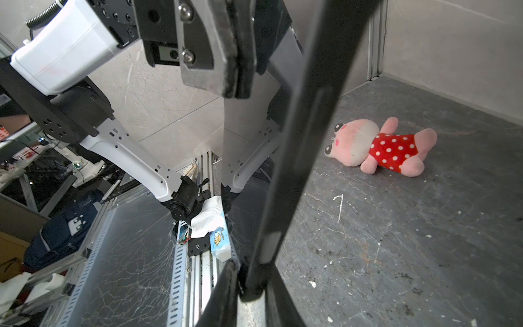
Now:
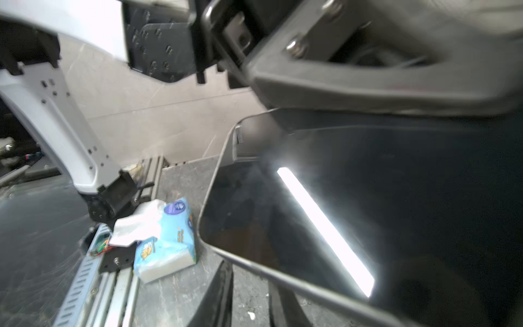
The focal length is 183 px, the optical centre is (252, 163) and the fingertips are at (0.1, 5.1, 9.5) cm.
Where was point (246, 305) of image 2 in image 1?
[307, 275]
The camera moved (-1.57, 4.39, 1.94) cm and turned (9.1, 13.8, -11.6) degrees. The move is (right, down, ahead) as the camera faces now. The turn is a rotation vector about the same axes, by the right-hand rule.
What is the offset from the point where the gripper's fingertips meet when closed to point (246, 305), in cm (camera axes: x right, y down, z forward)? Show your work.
Same point in image 1: (307, 275)
Lens distortion: small
With the camera's turn undone = (307, 275) rotated by (-9.1, -13.8, 11.6) degrees = (237, 321)
Shift in y = 321 - 305 = 16 px
Pixels from centre = 321 - 163 = 158 px
Depth = (focal length * move down - pixels from centre * move ahead) / shift = (183 * 4.39 - 158 * 1.94) / 16 = (803.37 - 306.52) / 16 = 496.85 / 16 = 31.1 cm
Right of the camera ~ -0.9 cm
Down from the camera ~ 22.4 cm
From the fingertips = (right, down, depth) - fingertips = (-0.9, 22.4, 31.1) - (0.1, 5.1, 9.5) = (-1.0, 17.3, 21.6) cm
Between the fingers? no
